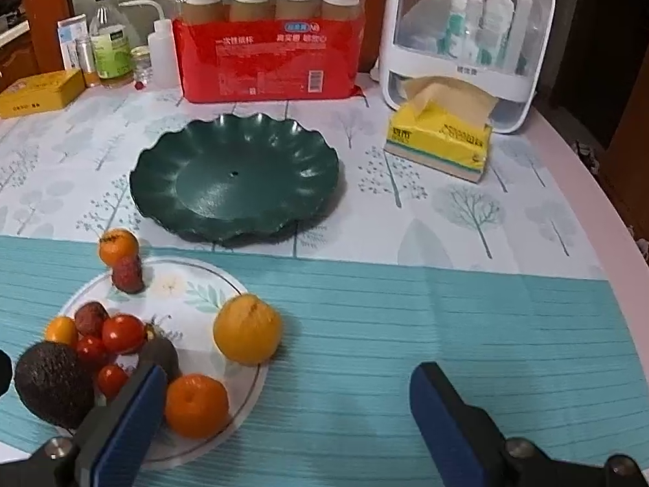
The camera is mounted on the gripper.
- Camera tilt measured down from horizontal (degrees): 46 deg
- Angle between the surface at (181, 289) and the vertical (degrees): 89 deg
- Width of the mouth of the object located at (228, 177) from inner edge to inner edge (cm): 22.0 cm
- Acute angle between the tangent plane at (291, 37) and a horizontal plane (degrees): 85 deg
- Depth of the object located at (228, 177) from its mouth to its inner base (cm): 1.8 cm
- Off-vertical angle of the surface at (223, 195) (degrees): 88 deg
